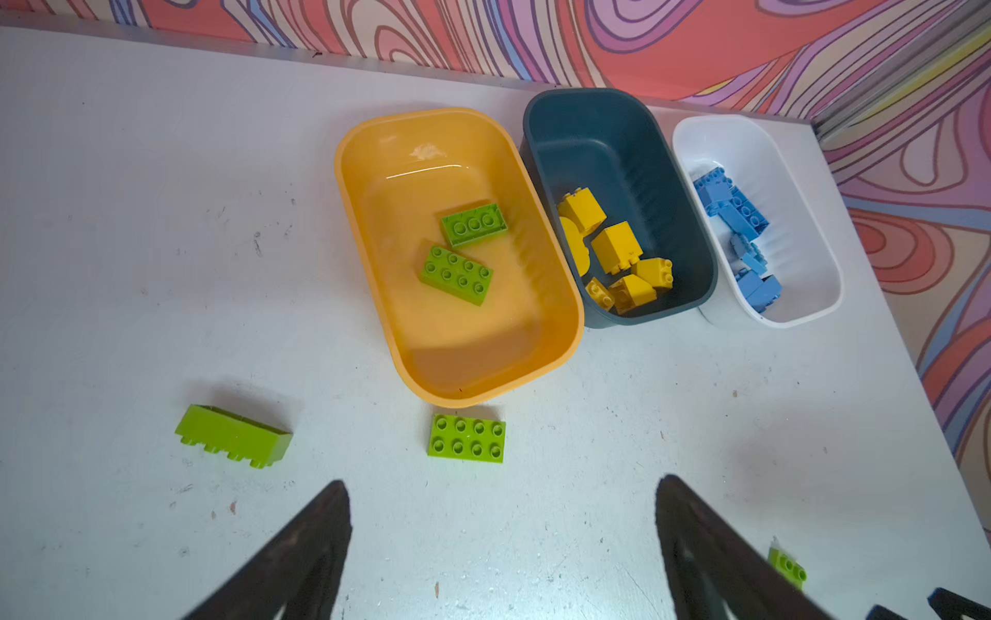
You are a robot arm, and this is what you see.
Operator: With focus locked on the green lego at [211, 427], does the yellow lego at [617, 248] sit behind the focus or in front of the focus?
Robot: behind the focus
Operator: Suppose each object is pasted where the other one was. Is the yellow lego at [617, 248] now to the left or right of the green lego at [211, 427]?
Robot: left
Operator: Should I tell a person facing the camera to turn to their left from the green brick at [452, 274] to find the green lego at [211, 427]?
Robot: no
Operator: Which sits closer to the frame's right border: the green brick at [452, 274] or the yellow lego at [617, 248]?
Robot: the yellow lego
Operator: Trimming the image upward from its lower edge, which of the yellow lego at [617, 248] or the green lego at [211, 427] is the last to be trimmed off?
Robot: the yellow lego
Operator: If the camera faces along -z, as in OpenGL, which would have the larger z coordinate, the yellow lego at [617, 248] or the green lego at [211, 427]?
Robot: the green lego
